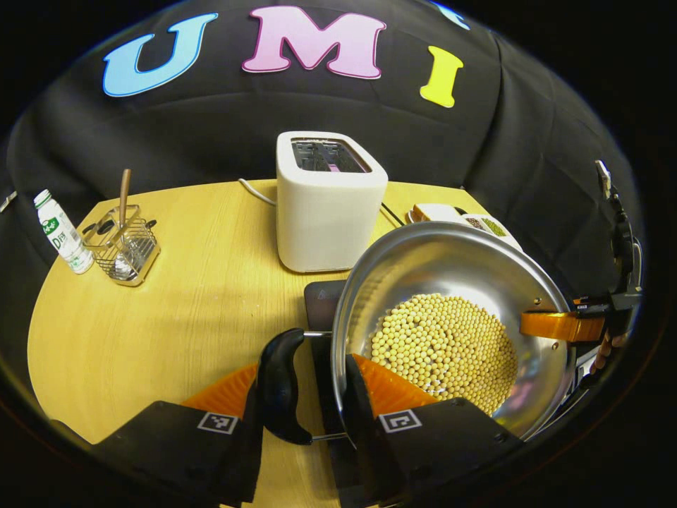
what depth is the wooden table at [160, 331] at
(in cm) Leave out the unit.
21.8
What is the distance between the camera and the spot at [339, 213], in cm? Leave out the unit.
25.0
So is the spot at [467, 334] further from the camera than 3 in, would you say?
yes
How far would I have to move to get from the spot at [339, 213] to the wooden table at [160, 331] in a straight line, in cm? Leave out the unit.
29.2
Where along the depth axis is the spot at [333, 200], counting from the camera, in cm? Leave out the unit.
23.5
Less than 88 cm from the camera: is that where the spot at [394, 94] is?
yes
